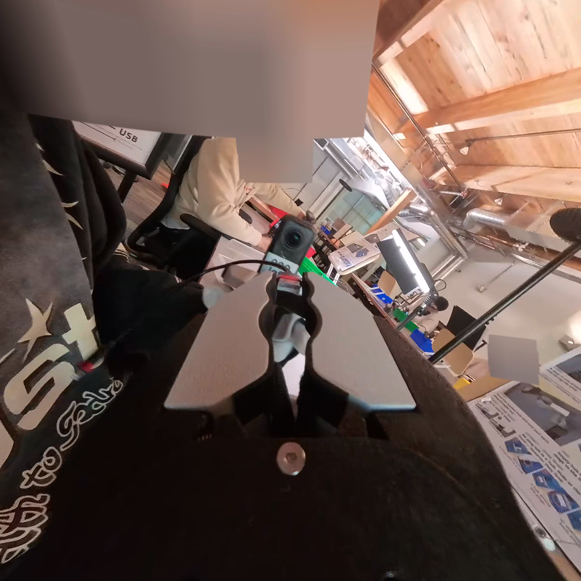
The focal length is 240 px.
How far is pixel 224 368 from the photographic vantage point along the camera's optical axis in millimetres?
73

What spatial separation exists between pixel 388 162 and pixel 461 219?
1.868m

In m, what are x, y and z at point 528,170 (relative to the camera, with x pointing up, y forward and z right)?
(1.705, 3.472, 3.390)

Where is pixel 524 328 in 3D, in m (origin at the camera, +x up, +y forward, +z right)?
(-0.640, 4.138, 3.973)

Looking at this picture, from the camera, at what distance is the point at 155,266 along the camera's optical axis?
1.132 metres

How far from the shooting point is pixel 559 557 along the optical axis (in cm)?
36.6

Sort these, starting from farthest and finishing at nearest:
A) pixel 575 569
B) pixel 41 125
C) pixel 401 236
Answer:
pixel 401 236
pixel 575 569
pixel 41 125

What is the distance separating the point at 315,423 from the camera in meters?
0.278

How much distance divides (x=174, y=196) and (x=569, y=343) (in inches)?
227.33

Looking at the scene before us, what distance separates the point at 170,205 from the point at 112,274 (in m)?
0.789

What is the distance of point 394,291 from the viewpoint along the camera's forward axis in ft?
11.919

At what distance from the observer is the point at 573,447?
0.433 m

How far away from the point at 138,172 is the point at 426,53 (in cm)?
448.1

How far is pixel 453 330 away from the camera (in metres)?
2.009

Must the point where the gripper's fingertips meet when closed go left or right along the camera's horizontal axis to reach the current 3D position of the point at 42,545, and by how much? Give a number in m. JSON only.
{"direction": "left", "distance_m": 0.046}

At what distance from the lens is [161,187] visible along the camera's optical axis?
289.1 cm

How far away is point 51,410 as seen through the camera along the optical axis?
22.1 cm

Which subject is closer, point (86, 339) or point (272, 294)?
point (272, 294)

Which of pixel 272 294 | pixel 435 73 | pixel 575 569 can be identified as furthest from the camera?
pixel 435 73

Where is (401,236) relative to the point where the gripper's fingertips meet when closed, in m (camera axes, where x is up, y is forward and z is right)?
(0.205, 0.811, 0.435)

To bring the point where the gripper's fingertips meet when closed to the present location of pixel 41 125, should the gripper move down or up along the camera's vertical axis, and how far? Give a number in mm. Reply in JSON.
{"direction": "up", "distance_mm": 134}

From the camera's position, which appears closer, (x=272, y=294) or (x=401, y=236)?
(x=272, y=294)

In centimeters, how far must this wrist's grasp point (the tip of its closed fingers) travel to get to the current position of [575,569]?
61.8

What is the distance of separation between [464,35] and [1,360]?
435.4 centimetres

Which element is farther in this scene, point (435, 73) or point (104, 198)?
point (435, 73)

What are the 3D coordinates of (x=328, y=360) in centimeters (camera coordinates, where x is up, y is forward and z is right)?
(-2.2, 7.6, 1.2)

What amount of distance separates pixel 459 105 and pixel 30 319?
492.8 cm
